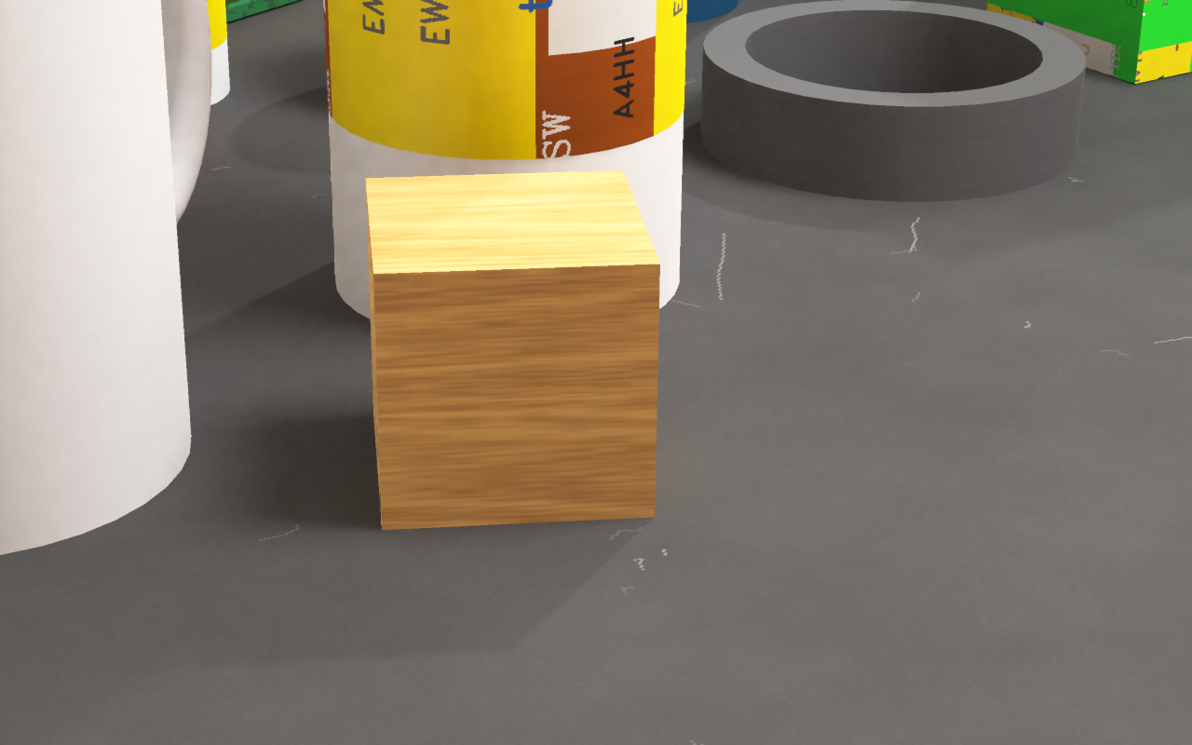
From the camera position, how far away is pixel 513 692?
35.0cm

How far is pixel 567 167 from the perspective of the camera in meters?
0.459

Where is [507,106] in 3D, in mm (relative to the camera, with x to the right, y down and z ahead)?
(-17, -52, 451)

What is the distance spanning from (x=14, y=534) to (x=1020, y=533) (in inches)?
6.81

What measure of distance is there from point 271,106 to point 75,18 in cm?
25.4

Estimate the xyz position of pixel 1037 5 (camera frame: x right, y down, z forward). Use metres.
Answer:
(0.129, -0.107, 0.667)

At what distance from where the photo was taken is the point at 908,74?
2.062 ft

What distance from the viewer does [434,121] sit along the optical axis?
0.455 m

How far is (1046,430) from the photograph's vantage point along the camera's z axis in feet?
1.434

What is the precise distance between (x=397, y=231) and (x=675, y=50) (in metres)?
0.100

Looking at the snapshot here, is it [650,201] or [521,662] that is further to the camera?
[650,201]

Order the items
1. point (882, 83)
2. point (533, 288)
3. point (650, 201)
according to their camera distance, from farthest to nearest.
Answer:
point (882, 83) > point (650, 201) > point (533, 288)

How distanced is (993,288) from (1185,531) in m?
0.114

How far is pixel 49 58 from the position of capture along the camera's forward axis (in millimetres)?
363

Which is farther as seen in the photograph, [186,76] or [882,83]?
[882,83]

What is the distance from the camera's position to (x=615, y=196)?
1.357 ft

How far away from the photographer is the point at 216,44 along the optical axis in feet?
2.019

